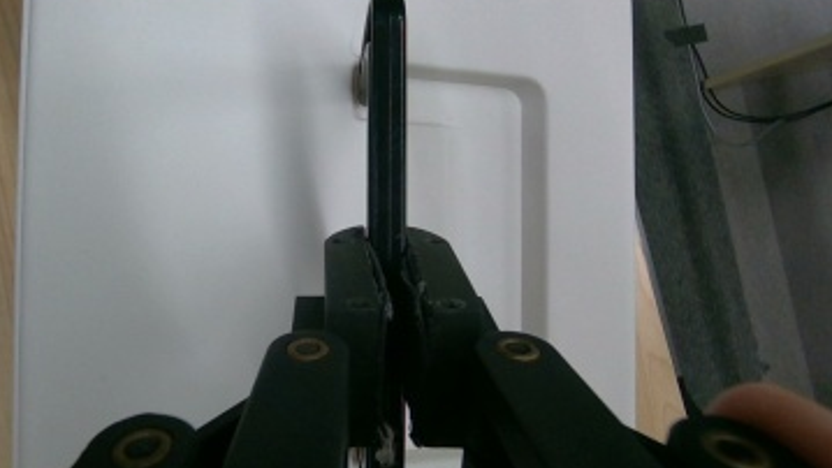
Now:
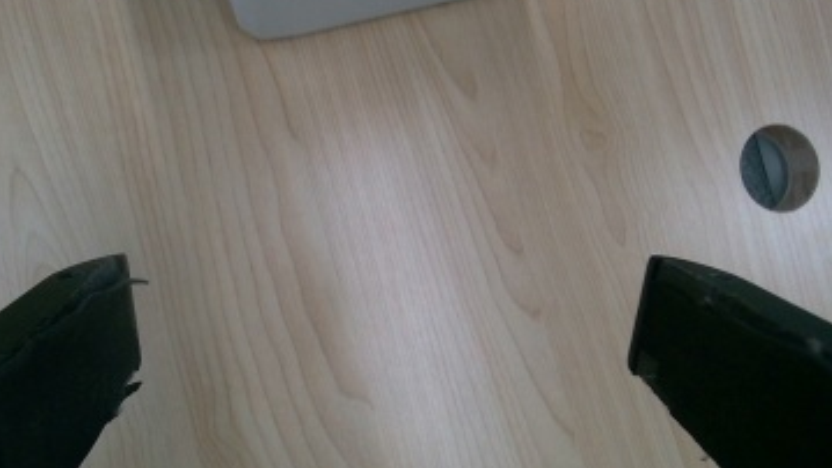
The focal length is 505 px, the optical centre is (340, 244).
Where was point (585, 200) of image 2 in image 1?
hidden
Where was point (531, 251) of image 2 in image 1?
hidden
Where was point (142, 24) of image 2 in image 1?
out of view
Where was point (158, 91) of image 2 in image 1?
[7, 108]
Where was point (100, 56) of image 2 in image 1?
out of view
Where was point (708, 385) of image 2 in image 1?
on the gripper
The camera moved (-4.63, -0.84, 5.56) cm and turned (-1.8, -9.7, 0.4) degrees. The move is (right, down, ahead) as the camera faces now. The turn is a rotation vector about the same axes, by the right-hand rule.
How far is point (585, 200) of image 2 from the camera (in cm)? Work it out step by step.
Match in image 1: hidden, so can't triangulate
Depth by eye: about 26.3 cm
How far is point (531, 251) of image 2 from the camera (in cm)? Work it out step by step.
Match in image 1: hidden, so can't triangulate
Depth by eye: about 25.9 cm
